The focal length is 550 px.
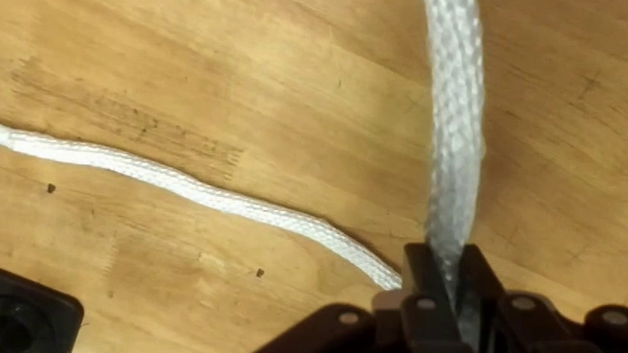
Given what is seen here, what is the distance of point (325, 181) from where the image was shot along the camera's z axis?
1.098 ft

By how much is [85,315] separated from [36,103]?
0.470ft

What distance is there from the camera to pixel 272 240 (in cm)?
34.9

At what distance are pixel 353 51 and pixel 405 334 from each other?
0.732 ft

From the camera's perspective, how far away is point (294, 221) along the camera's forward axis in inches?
13.37

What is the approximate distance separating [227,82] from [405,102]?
10.2cm

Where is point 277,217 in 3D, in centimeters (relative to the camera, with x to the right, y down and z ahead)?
(-2.2, 2.6, 34.0)

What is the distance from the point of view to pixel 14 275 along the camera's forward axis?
37.2cm

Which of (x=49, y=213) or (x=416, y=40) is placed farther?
(x=49, y=213)

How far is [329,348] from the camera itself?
10.8cm

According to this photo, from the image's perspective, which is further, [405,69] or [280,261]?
[280,261]

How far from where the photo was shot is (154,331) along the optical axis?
37.7cm

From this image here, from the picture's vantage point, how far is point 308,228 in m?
0.340

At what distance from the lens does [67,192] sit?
0.351 meters

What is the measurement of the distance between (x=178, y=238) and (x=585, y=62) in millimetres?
264

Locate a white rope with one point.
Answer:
(454, 75)

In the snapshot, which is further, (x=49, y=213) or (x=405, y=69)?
(x=49, y=213)

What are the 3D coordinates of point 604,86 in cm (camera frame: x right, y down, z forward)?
(16.4, -5.1, 30.5)
